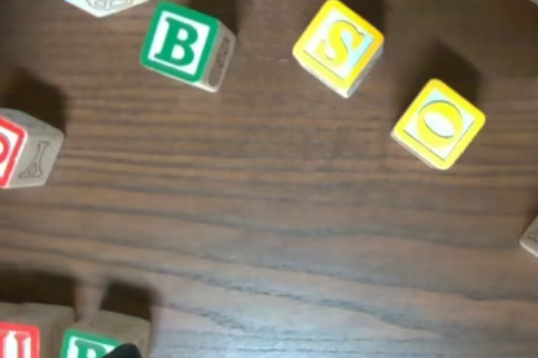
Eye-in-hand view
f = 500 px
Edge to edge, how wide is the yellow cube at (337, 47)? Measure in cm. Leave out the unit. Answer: 3.1
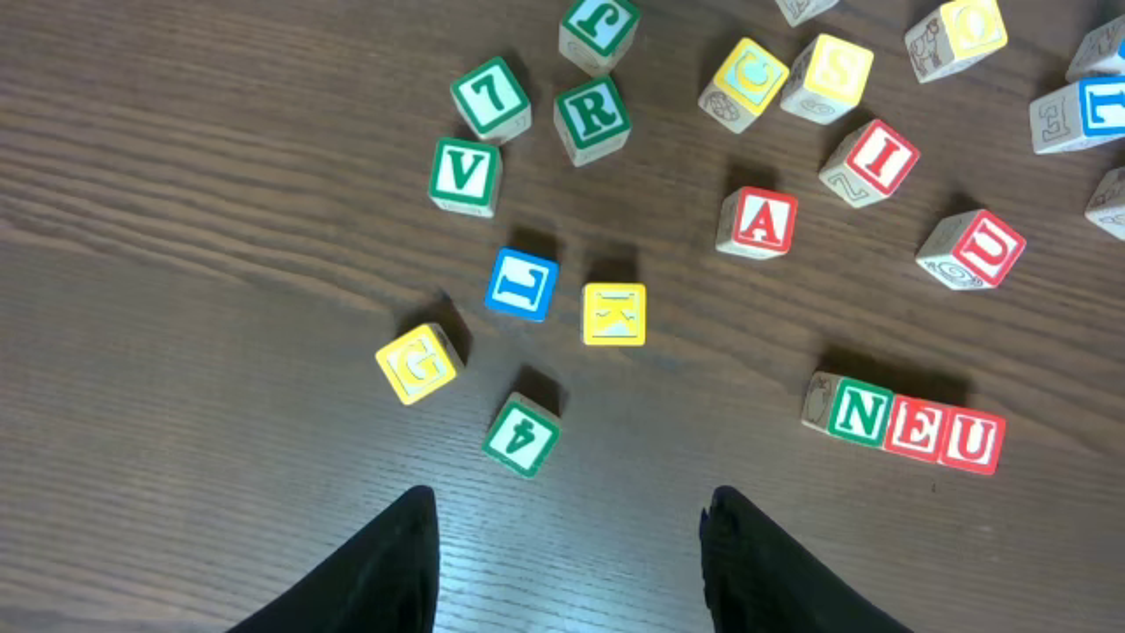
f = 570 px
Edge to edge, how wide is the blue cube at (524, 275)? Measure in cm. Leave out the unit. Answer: 3.0
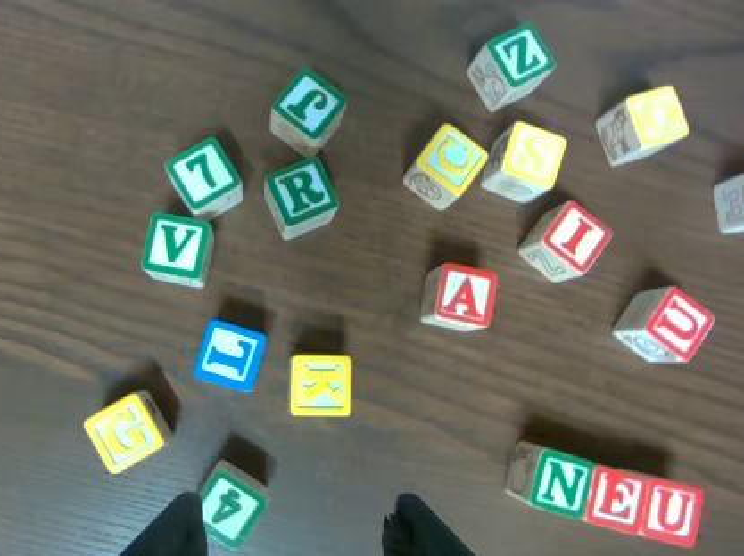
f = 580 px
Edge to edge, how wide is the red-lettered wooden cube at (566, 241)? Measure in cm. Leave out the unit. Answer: 3.4
